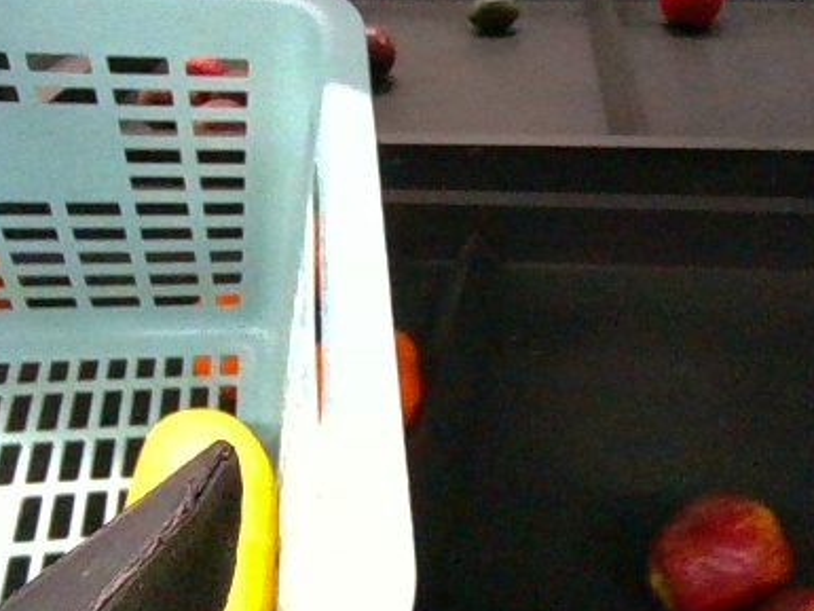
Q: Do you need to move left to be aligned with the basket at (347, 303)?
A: Yes
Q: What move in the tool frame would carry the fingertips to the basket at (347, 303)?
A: 5.5 centimetres to the left / 5.1 centimetres down / 12.5 centimetres forward
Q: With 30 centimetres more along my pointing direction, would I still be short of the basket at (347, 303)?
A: No
